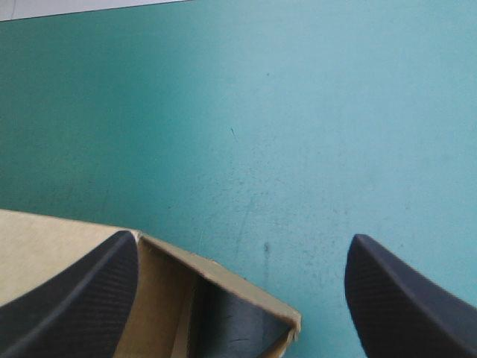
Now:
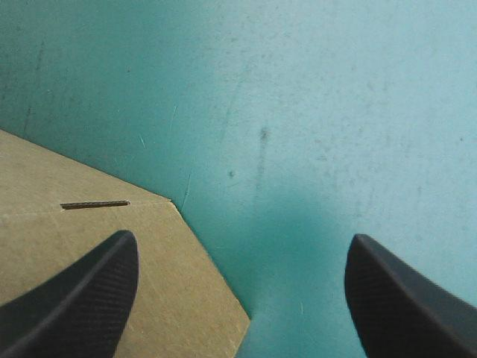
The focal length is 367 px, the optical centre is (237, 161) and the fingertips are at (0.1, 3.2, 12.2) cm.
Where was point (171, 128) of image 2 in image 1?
[200, 247]
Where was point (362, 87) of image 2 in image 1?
[330, 212]
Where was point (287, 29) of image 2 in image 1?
[276, 175]
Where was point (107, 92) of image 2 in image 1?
[154, 223]
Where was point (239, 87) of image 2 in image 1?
[247, 215]
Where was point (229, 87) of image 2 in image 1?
[240, 215]
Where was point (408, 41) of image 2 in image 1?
[356, 180]
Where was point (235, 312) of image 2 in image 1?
out of view
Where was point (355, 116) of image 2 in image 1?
[328, 232]
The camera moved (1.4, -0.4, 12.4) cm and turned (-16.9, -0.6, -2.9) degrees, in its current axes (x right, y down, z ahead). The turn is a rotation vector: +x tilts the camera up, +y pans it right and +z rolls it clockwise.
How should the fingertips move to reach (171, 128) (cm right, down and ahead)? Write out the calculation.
Match in image 1: (200, 247)
Lens distortion: small
Corrected for the turn = (200, 247) rotated by (16.9, 0.6, 2.9) degrees = (203, 135)
Shift in x = 203 - 171 = 32 px
Pixels from centre = 203 - 237 = -34 px
Depth = (focal length * move right - pixels from centre * move ahead) / shift = (367 * 1.4 - (-34) * 12.4) / 32 = (513.8 - (-421.6)) / 32 = 935.4 / 32 = 29.2 cm
Right of the camera = (x - centre x) * depth / focal length = (171 - 237) * 29.2 / 367 = -5.3 cm
Down from the camera = (y - centre y) * depth / focal length = (128 - 161) * 29.2 / 367 = -2.6 cm
Offset = (right, down, depth) - fingertips = (-5.3, -2.6, 29.2) - (0.1, 3.2, 12.2) = (-5.4, -5.8, 17.0) cm
If I closed now, would that point be between the fingertips? no
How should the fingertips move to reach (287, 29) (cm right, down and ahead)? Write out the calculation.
Match in image 1: (276, 175)
Lens distortion: small
Corrected for the turn = (276, 175) rotated by (16.9, 0.6, 2.9) degrees = (283, 67)
Shift in y = 67 - 29 = 38 px
Pixels from centre = 67 - 161 = -94 px
Depth = (focal length * move down - pixels from centre * move ahead) / shift = (367 * (-0.4) - (-94) * 12.4) / 38 = (-146.8 - (-1165.6)) / 38 = 1018.8 / 38 = 26.8 cm
Right of the camera = (x - centre x) * depth / focal length = (287 - 237) * 26.8 / 367 = 3.7 cm
Down from the camera = (y - centre y) * depth / focal length = (29 - 161) * 26.8 / 367 = -9.6 cm
Offset = (right, down, depth) - fingertips = (3.7, -9.6, 26.8) - (0.1, 3.2, 12.2) = (3.6, -12.8, 14.6) cm
If I closed now, would that point be between the fingertips? no
